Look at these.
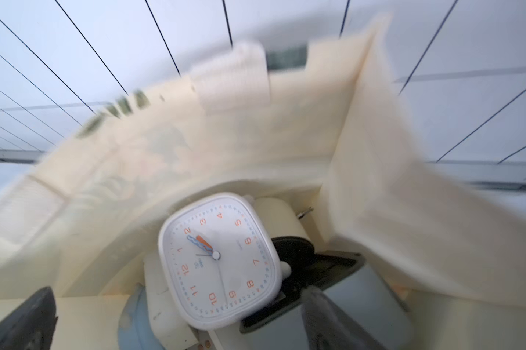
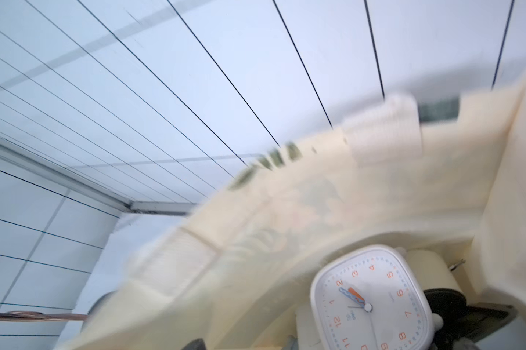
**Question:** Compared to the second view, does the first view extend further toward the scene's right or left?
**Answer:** Right.

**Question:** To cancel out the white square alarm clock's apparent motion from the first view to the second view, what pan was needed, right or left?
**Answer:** Right.

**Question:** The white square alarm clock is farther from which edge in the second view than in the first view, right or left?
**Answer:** Left.

